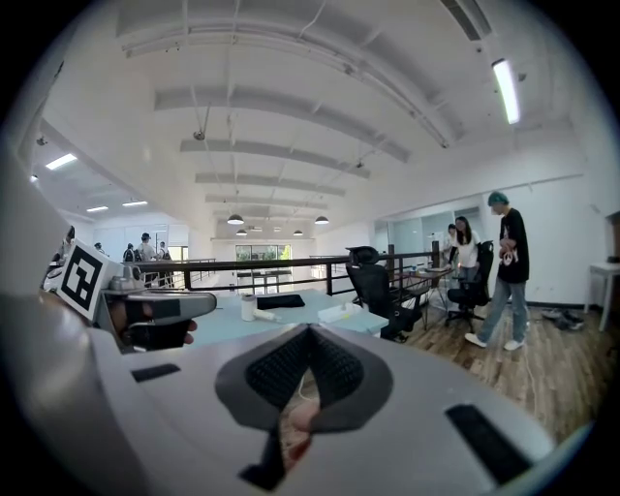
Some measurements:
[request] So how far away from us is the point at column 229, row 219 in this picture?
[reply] I'd say 4.04 meters.
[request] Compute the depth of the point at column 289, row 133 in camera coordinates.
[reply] The depth is 2.76 meters.
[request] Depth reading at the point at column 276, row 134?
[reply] It's 2.76 meters away.
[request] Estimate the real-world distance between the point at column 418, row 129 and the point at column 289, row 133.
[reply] 2.84 meters
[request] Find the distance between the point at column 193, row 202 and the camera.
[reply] Approximately 4.39 meters.
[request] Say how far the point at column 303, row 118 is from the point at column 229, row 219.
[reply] Just about 3.38 meters.
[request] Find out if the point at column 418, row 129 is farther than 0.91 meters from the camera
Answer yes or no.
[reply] Yes
